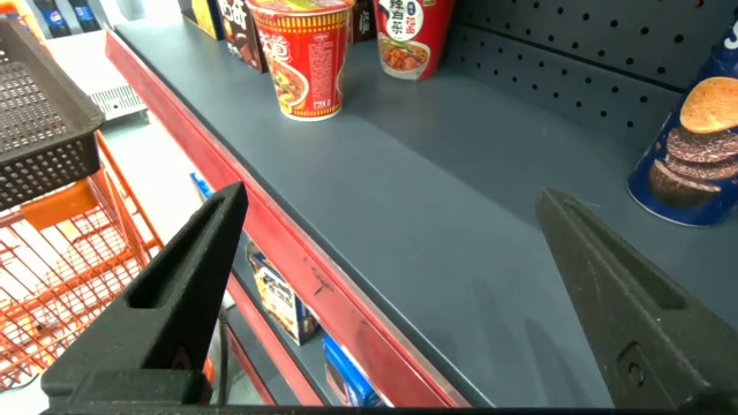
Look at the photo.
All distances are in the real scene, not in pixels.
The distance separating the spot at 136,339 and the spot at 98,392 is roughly 1 centimetre.
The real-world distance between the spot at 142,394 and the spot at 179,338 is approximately 2 centimetres.
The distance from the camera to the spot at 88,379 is 6 centimetres.
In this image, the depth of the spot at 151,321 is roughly 7 centimetres.
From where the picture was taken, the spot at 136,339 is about 7 centimetres away.
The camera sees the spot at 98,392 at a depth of 6 centimetres.
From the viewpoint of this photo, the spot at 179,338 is 8 centimetres away.
